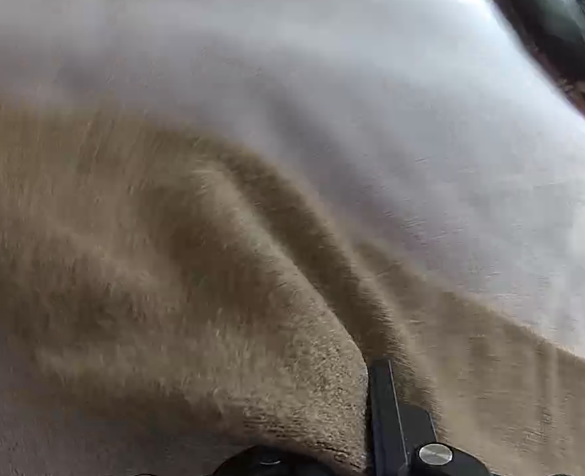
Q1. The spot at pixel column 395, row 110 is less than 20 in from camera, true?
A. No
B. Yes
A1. B. Yes

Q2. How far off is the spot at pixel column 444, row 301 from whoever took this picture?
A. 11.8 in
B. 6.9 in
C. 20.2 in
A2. B. 6.9 in

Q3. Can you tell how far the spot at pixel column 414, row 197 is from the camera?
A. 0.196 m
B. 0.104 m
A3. A. 0.196 m

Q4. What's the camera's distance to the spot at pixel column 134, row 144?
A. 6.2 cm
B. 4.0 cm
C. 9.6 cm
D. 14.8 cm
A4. D. 14.8 cm

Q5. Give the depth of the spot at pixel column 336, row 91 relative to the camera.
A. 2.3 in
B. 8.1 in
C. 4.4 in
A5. B. 8.1 in

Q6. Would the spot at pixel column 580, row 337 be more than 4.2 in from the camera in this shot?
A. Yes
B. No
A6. A. Yes

